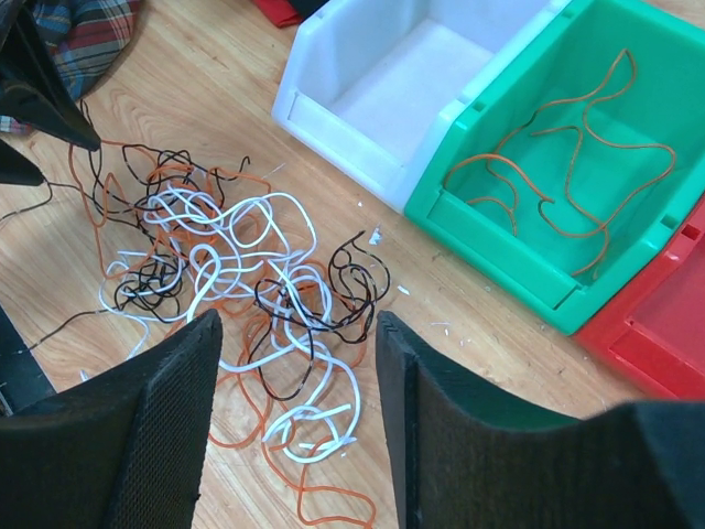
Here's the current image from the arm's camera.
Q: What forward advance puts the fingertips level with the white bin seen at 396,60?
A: 11.4 inches in the pointing direction.
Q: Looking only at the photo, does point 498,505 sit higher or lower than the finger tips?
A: In the photo, point 498,505 appears lower than the finger tips.
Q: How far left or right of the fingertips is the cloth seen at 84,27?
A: 7.5 inches left, roughly.
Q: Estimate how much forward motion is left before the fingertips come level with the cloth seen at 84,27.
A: Approx. 12.6 inches.
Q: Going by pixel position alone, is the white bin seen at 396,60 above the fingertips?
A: Yes.
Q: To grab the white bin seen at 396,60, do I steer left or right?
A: I'd say right.
